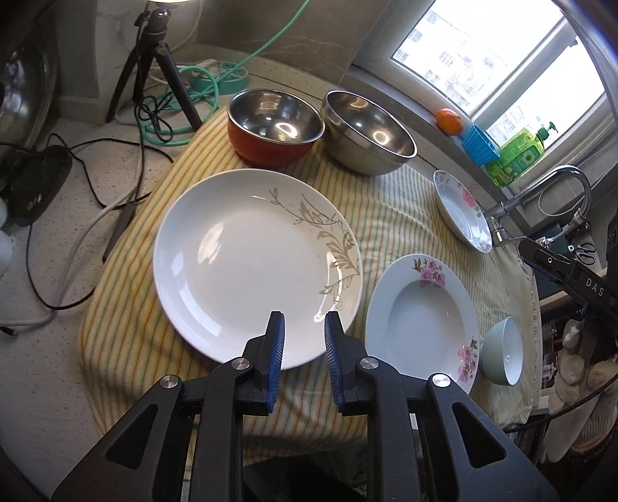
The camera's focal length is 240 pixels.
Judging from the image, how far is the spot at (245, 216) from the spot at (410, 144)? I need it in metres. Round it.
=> Around 0.26 m.
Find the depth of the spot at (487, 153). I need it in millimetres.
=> Looks like 421 mm.
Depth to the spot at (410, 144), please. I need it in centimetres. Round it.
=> The spot at (410, 144) sits about 30 cm away.
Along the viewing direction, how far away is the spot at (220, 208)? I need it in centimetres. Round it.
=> 21 cm or so.
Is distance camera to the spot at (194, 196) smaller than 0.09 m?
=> No
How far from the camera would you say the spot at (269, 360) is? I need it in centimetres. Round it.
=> 8 cm from the camera.
